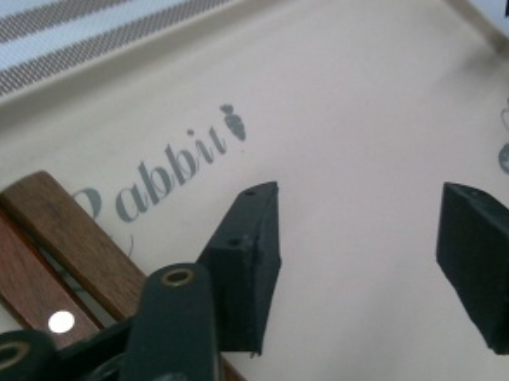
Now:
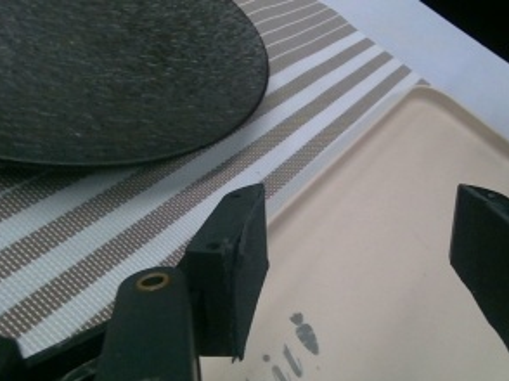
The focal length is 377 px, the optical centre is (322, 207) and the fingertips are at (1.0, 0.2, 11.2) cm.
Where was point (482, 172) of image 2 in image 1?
[440, 38]
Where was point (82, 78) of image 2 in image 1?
out of view
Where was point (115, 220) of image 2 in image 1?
out of view
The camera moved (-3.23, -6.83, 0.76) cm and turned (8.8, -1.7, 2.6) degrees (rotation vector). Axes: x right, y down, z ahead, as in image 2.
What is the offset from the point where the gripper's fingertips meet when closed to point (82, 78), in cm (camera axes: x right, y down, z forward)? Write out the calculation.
Match in image 1: out of view, so can't triangulate
Estimated depth ≈ 19.8 cm
Right of the camera ≈ -12.7 cm
Down from the camera ≈ -6.9 cm
Offset = (right, down, depth) − fingertips = (-12.7, -6.9, 19.8) − (1.0, 0.2, 11.2) = (-13.7, -7.1, 8.6) cm
Is that point where the fingertips would close? no
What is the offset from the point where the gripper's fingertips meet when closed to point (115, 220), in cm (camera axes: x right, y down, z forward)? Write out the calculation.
Match in image 1: out of view, so can't triangulate
Estimated depth ≈ 17.2 cm
Right of the camera = (x − centre x) × depth ÷ focal length = (115 − 322) × 17.2 ÷ 377 = -9.4 cm
Down from the camera = (y − centre y) × depth ÷ focal length = (220 − 207) × 17.2 ÷ 377 = 0.6 cm
Offset = (right, down, depth) − fingertips = (-9.4, 0.6, 17.2) − (1.0, 0.2, 11.2) = (-10.4, 0.4, 6.0) cm
Is that point where the fingertips would close? no
